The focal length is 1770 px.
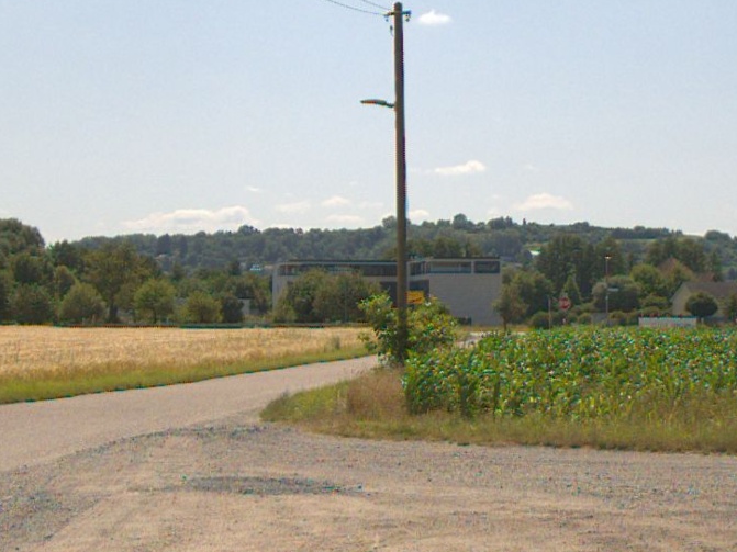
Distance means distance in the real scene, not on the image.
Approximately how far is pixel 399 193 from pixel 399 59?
9.70 ft

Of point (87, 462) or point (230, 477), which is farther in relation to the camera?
point (87, 462)

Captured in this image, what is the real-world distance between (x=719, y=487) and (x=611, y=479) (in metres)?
1.14

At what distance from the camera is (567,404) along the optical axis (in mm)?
23899

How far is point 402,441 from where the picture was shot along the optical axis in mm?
21103

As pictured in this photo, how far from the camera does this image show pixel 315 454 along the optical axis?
19.2 m

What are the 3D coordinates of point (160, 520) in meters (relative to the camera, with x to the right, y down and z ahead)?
(-1.55, 1.74, 13.27)

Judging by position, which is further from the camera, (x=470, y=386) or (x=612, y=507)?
(x=470, y=386)

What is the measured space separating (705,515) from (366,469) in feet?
15.8

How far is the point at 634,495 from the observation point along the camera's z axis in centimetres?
1509

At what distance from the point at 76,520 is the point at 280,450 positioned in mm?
6939

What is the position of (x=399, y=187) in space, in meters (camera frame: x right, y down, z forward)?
(0.71, -1.96, 40.99)

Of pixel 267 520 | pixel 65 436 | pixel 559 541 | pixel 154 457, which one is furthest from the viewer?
pixel 65 436

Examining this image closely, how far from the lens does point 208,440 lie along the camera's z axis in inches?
837

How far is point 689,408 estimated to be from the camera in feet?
69.3

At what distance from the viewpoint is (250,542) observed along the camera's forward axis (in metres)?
12.1

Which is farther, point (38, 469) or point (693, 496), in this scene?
point (38, 469)

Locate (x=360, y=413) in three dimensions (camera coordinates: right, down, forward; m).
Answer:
(-0.10, 1.75, 23.81)

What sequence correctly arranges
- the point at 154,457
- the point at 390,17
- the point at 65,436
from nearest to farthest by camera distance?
the point at 154,457, the point at 65,436, the point at 390,17

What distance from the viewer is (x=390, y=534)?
12565 millimetres

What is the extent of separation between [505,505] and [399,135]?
88.7 feet

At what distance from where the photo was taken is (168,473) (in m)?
17.0

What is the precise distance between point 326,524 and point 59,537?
2161mm
